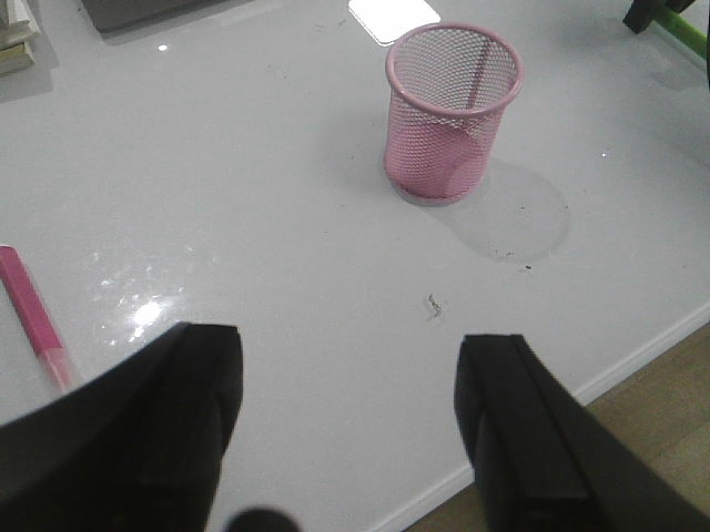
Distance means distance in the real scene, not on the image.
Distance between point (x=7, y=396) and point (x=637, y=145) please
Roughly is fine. Around 49 centimeters, point to point.
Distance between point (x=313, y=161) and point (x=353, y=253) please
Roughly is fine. Around 9 centimeters, point to point.
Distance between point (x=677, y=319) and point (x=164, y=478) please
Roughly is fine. Around 38 centimeters, point to point.
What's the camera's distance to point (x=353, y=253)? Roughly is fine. Roughly 40 centimeters.
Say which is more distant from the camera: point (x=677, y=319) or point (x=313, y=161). Point (x=313, y=161) is the farther one.
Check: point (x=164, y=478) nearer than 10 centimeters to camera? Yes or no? Yes
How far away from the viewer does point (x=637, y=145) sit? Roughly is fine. Somewhere near 45 centimeters.
